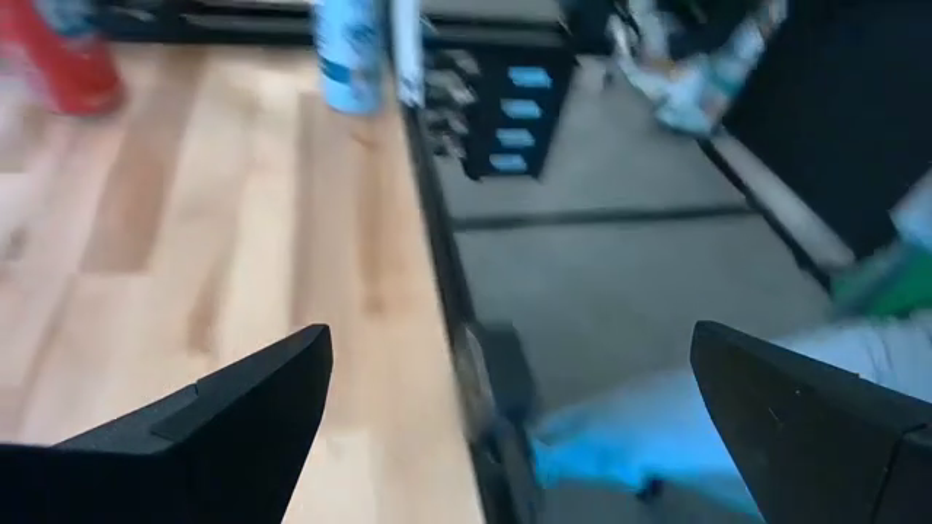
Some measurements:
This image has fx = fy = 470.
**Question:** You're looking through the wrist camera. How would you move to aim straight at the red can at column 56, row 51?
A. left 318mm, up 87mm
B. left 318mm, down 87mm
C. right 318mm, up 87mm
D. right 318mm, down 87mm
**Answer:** A. left 318mm, up 87mm

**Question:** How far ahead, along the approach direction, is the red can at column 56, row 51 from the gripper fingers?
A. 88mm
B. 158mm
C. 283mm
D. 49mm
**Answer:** C. 283mm

